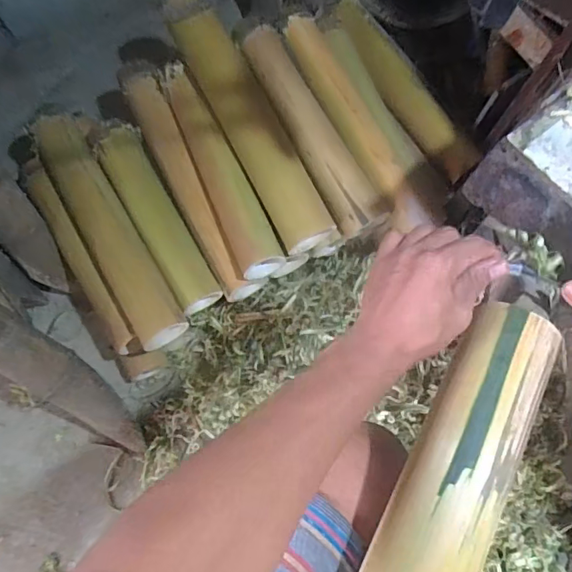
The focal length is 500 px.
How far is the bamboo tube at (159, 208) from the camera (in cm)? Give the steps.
Edges: (105, 122), (204, 308)
Real span ~ 32.7 cm
Span in pixels = sqrt((204 - 105)**2 + (308 - 122)**2) = 211 px
Distance from the camera = focal length * real span / span in pixels = 500 * 32.7 / 211 = 77.5 cm
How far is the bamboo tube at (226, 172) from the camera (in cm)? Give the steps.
Edges: (168, 63), (268, 278)
Real span ~ 36.5 cm
Span in pixels = sqrt((268 - 168)**2 + (278 - 63)**2) = 237 px
Distance from the camera = focal length * real span / span in pixels = 500 * 36.5 / 237 = 77.0 cm
